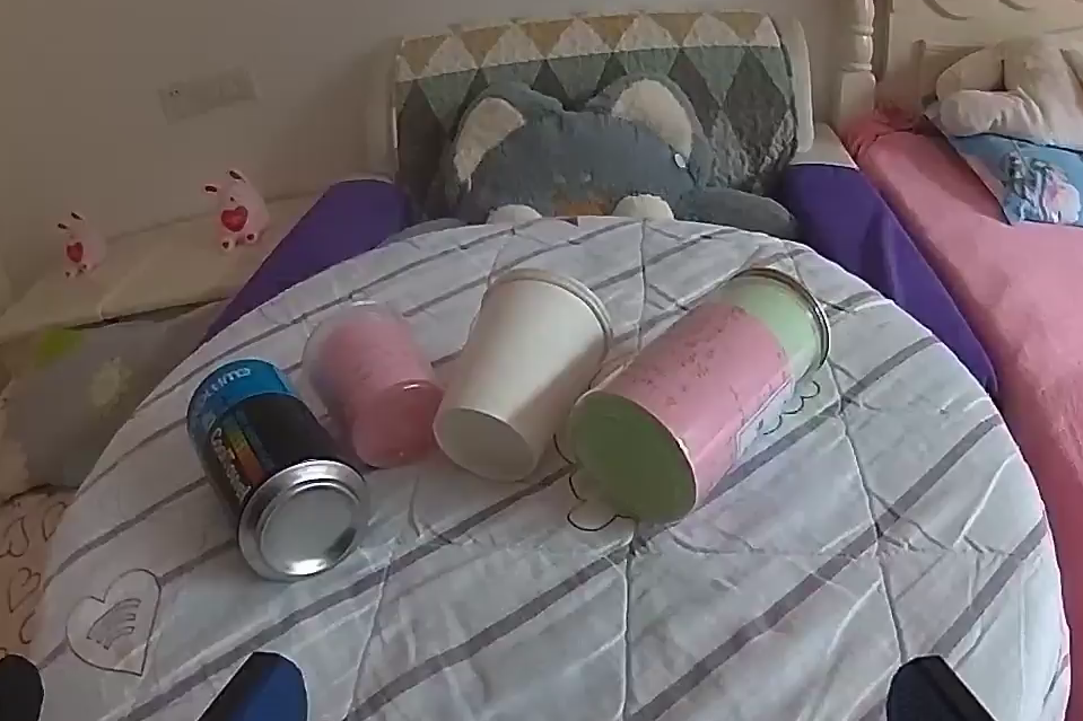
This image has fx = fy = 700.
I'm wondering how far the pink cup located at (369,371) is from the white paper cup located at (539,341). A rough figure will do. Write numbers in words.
Eight centimetres.

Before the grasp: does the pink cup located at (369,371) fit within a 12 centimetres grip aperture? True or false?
True.

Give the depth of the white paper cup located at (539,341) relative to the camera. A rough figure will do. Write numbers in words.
Thirty-three centimetres.

